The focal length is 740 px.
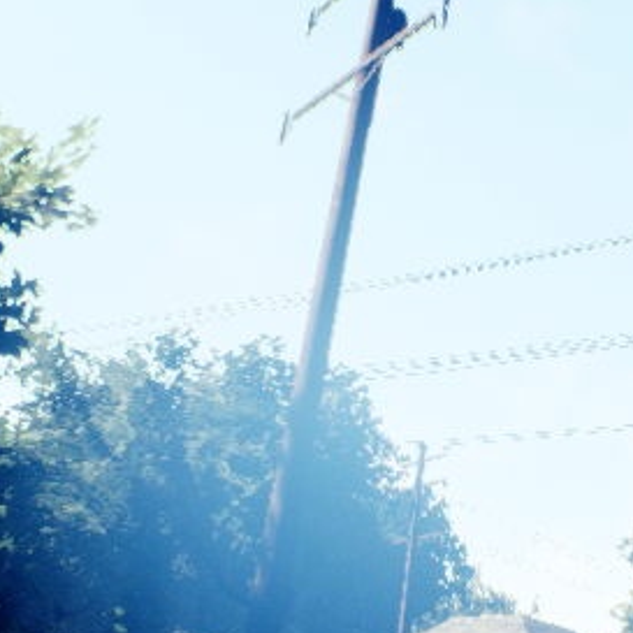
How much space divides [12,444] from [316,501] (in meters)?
31.1

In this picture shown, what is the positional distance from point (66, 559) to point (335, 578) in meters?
29.4

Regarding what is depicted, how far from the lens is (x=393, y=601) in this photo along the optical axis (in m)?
61.2

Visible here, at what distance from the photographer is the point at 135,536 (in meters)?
65.9

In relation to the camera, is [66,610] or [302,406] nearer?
[302,406]

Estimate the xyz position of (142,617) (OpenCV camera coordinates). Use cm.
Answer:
(-1402, 2556, 6325)

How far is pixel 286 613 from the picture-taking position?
6540 cm

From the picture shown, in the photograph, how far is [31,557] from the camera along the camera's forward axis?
247ft

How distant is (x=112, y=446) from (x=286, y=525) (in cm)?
6855

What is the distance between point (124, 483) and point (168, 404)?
13424mm

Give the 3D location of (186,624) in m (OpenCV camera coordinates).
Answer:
(-12.58, 31.59, 75.68)

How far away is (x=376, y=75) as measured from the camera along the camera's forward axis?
25.1 ft

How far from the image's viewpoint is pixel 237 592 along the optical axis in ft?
219

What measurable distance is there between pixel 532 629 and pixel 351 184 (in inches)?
1364

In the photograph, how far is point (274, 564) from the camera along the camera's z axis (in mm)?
5125

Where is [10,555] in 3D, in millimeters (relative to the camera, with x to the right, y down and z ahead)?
(-27518, 22641, 72752)

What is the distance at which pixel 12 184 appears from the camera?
491 centimetres

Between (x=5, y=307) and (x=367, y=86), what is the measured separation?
3807 mm

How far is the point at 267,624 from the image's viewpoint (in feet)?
16.2
